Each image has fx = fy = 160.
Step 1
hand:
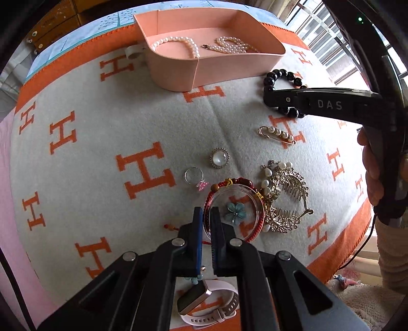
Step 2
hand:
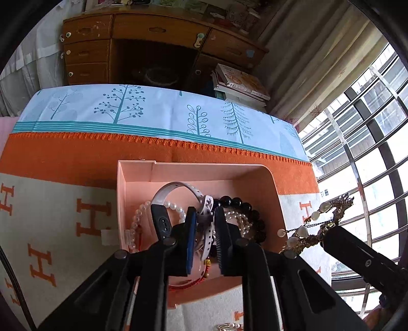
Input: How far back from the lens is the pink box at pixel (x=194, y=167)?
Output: Approximately 159 millimeters.
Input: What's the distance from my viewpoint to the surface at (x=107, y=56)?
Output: Approximately 571 millimeters.
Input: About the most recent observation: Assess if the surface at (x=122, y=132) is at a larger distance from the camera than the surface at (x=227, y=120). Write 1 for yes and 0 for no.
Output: 0
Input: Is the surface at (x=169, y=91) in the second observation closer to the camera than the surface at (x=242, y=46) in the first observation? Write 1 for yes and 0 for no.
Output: 0
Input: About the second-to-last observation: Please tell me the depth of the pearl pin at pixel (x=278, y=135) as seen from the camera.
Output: Approximately 164 millimeters.
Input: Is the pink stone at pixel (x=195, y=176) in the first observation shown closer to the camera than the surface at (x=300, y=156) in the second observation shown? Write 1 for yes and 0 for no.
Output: 1
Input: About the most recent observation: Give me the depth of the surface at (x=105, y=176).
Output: Approximately 159 millimeters.
